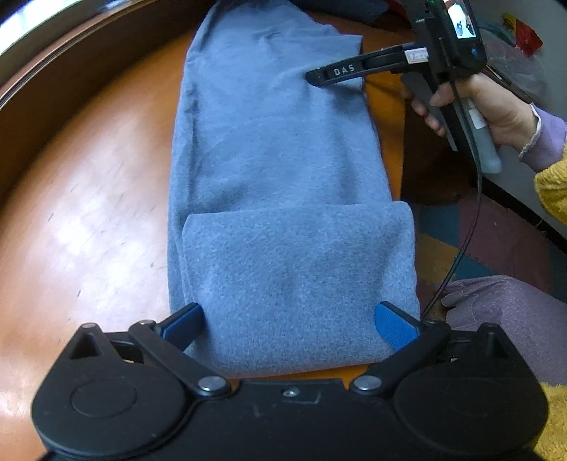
**Say the depth of the wooden table at pixel [89, 213]. Roughly is fine.**
178 millimetres

**For my depth test, please say which of the long blue-grey fleece garment at pixel [276, 142] and pixel [213, 204] is the farther object.**
The long blue-grey fleece garment at pixel [276, 142]

**Between pixel [246, 329] and pixel [304, 387], what's closest to the camera?**
Pixel [304, 387]

**Estimate the camera's range to pixel [253, 32]. Roughly is fine.**
291 millimetres

**So how far away from us is pixel [353, 69] in this picture? Roughly is fine.**
199 millimetres

**Which has the larger distance to the camera, pixel [265, 278] or pixel [343, 169]?**
Pixel [343, 169]

**Estimate, in the real 3D scene, the distance from the wooden table at pixel [89, 213] to the long blue-grey fleece garment at pixel [276, 142]. Roughly is fine.**
171 millimetres

